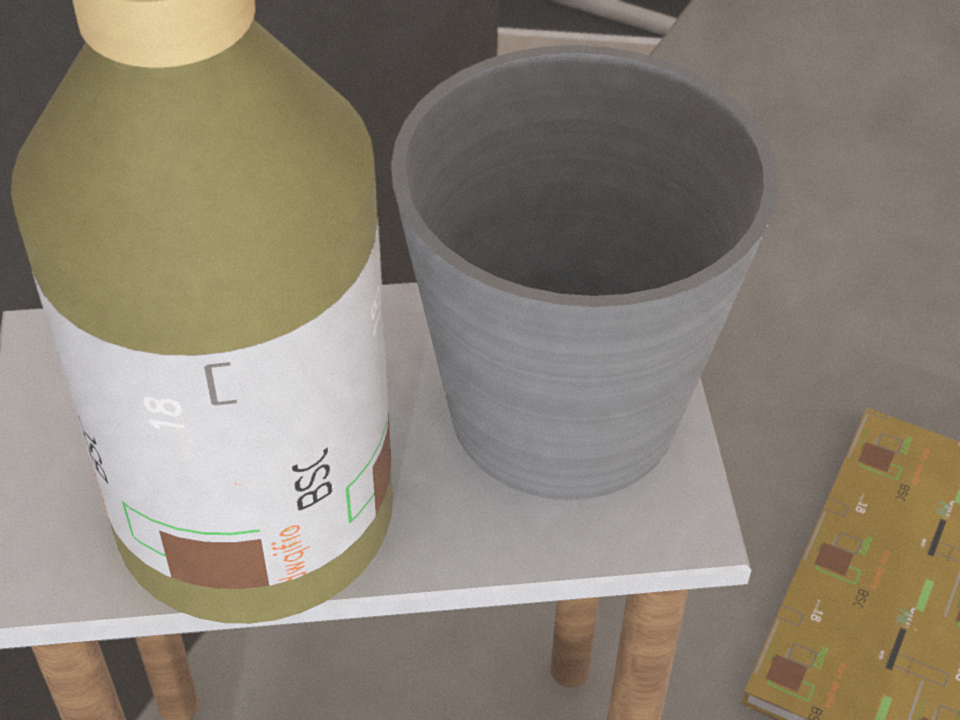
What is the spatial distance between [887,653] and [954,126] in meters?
0.328

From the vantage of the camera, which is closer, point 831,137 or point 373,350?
point 373,350

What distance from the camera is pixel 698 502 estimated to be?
0.371 meters

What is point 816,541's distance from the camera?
60.2cm

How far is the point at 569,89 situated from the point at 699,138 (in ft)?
0.108

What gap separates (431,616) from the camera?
0.589m

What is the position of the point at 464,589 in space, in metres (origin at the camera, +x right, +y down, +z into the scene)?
(-0.004, 0.054, 0.354)

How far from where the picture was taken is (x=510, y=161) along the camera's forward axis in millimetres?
366

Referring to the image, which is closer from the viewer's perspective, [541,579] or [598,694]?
[541,579]

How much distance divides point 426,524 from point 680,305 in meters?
0.095

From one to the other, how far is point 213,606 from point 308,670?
239mm

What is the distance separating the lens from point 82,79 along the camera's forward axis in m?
0.261

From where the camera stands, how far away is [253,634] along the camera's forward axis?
0.583 m

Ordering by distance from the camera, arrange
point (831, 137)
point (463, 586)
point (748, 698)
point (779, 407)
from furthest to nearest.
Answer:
point (831, 137), point (779, 407), point (748, 698), point (463, 586)

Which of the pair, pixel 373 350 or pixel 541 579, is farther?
pixel 541 579

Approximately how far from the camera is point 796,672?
563 millimetres

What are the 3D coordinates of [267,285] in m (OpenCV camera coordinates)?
(-0.038, -0.013, 0.268)

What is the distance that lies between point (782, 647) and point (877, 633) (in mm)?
37

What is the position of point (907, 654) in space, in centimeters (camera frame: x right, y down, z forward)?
(16.1, 11.1, 56.9)

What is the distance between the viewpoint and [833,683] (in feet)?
1.839

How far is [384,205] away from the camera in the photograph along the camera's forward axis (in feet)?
3.509

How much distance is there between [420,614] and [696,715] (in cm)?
11.2

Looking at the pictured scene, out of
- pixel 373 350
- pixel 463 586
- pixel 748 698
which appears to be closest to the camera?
pixel 373 350
